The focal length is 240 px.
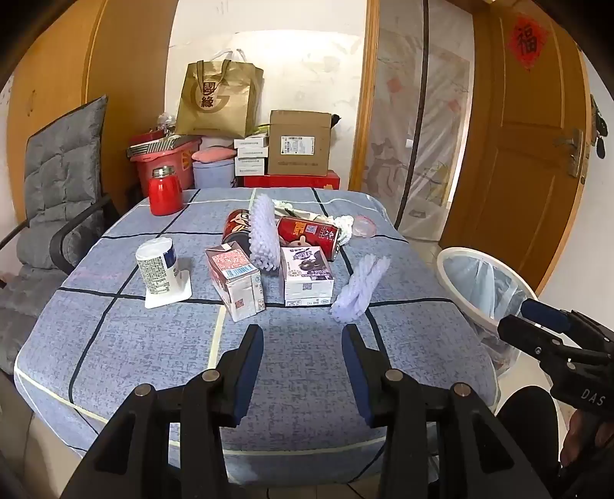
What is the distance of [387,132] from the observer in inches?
45.86

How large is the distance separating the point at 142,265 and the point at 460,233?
1604 millimetres

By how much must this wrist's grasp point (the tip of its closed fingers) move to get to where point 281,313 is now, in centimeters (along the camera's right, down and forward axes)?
(-2.4, 1.2, 11.3)

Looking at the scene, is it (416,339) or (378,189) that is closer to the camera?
(416,339)

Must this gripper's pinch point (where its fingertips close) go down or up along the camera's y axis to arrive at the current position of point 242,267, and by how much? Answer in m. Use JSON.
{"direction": "up", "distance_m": 0.036}

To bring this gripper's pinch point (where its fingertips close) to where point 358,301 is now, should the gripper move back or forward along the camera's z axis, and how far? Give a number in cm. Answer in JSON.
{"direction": "forward", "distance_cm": 9.2}

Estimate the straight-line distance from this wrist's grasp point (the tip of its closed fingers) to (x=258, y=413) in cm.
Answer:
8.6

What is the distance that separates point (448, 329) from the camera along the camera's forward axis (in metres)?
0.230

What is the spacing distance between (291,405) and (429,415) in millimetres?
125

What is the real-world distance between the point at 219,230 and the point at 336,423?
348mm

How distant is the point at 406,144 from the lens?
119.9 cm

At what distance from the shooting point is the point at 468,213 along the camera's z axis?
1.178 meters

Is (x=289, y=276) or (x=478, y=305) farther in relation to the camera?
(x=478, y=305)

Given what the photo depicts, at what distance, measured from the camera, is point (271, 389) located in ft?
0.564

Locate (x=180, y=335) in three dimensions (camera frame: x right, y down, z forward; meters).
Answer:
(-0.122, 0.066, 0.204)

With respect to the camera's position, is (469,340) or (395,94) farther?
(395,94)

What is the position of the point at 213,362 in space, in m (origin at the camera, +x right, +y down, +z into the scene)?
(-0.080, 0.082, 0.185)

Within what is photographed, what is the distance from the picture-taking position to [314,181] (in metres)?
0.916

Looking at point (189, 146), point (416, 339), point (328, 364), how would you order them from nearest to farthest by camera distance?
point (328, 364) < point (416, 339) < point (189, 146)

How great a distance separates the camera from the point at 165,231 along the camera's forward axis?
37.4cm

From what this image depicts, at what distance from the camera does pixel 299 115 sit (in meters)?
0.755

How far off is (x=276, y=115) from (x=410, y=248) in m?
0.707

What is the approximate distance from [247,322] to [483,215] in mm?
1344

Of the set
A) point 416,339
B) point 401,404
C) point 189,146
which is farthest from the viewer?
point 189,146

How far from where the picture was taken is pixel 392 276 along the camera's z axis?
1.019 ft

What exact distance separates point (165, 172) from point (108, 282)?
28.2 centimetres

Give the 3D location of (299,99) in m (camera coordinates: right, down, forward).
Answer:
(-0.020, -0.751, 0.858)
